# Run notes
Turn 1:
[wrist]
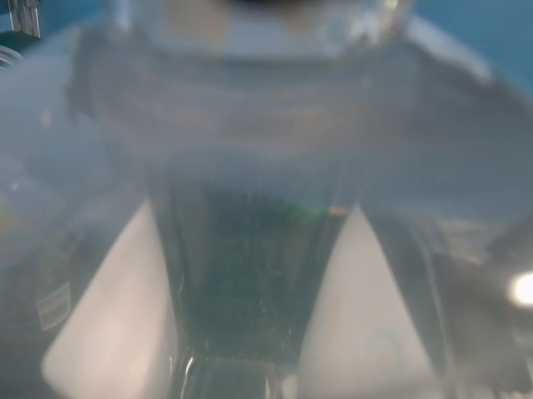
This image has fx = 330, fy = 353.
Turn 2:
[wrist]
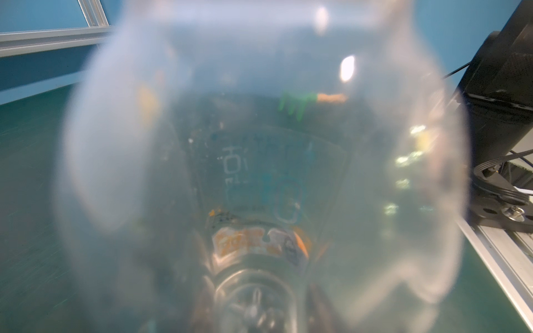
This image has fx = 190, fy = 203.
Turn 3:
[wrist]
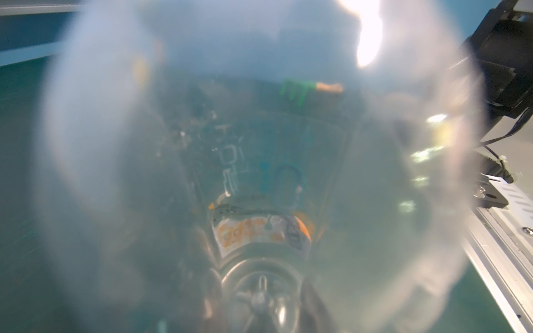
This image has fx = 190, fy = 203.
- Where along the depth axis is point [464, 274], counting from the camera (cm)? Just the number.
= 15.1
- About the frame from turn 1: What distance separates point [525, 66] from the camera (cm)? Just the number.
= 49.2
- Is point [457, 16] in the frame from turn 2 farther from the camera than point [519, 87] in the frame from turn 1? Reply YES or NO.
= NO.
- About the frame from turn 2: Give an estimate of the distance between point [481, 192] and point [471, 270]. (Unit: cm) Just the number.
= 9.4
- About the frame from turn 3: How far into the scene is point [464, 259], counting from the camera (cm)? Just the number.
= 15.9
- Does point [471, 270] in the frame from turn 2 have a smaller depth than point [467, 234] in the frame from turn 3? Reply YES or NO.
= YES.
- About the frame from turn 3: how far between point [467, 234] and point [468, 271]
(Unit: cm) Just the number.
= 4.5
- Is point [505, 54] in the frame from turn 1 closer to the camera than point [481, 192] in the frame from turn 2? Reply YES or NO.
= NO.
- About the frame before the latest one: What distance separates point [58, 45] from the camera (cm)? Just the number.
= 38.0
